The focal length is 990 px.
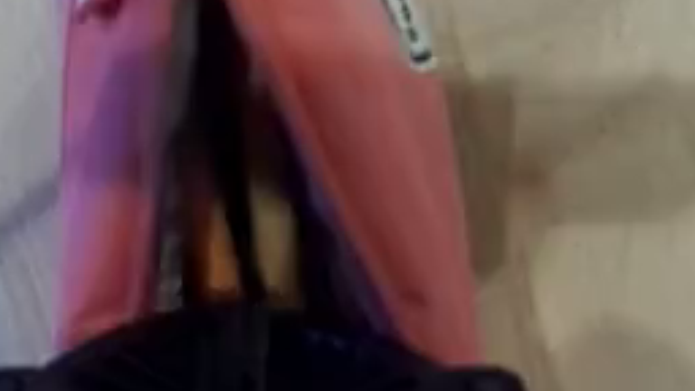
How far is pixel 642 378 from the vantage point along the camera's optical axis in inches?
10.58

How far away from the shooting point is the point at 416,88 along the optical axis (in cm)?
20.7

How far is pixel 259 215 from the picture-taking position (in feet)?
0.664

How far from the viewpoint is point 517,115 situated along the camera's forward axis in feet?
0.857

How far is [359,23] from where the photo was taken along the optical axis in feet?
0.655

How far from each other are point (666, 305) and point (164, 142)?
0.473ft

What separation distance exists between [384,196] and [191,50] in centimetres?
4.7

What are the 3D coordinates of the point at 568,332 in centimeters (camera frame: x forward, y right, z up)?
(26.7, 5.7, -3.6)

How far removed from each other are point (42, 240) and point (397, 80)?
118 mm

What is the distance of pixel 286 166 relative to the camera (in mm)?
202

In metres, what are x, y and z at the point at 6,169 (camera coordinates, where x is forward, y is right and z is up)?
(0.263, -0.093, 0.007)

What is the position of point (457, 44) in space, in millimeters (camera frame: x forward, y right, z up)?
(259, 27, 38)

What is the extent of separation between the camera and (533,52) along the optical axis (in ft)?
0.851

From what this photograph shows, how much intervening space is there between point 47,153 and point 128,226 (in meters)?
0.081

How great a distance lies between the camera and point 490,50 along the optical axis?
259 mm

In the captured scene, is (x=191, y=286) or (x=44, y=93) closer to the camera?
(x=191, y=286)

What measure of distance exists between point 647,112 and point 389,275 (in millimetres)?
98

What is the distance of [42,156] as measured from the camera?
0.861 ft

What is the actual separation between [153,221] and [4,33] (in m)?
0.097
